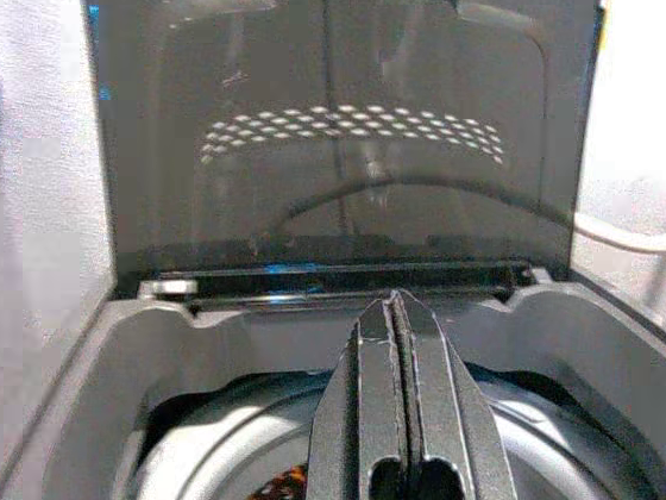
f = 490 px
Q: is the spot at <495, 119> behind the spot at <12, 127> depth-wise
A: no
Q: What distance separates the spot at <396, 475> from the camera?
A: Around 2.8 inches.
Q: Check which of the spot at <652, 431> and the spot at <137, 230> is farther from the camera.
A: The more distant is the spot at <137, 230>.
Q: Find the depth of the spot at <529, 92>.
A: The camera is 17.1 inches from the spot at <529, 92>.
